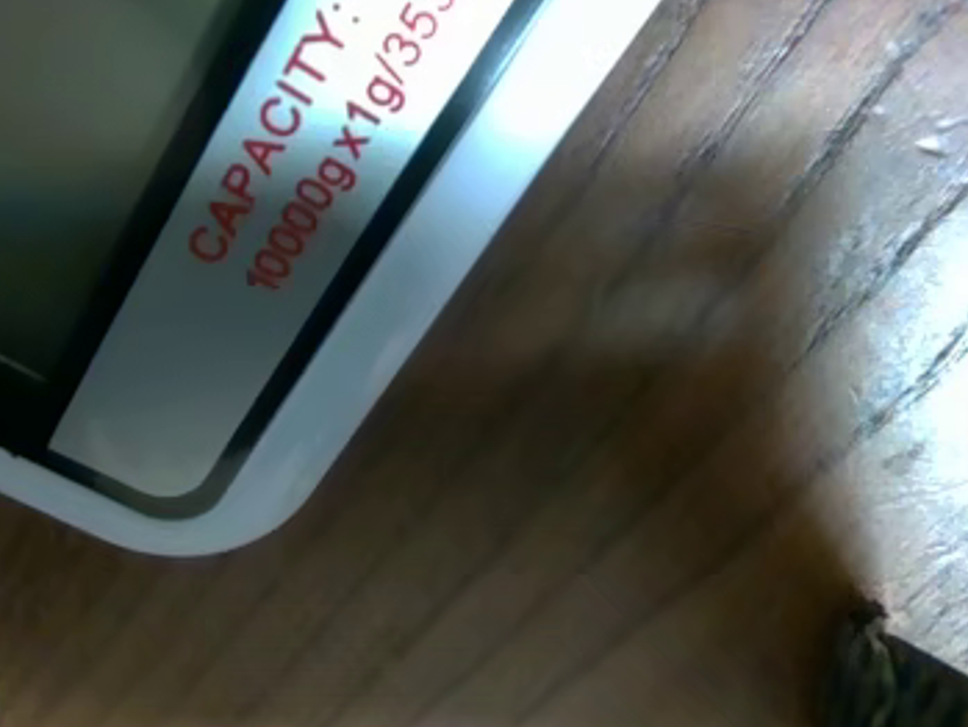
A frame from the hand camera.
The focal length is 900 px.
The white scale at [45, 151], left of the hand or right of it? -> left
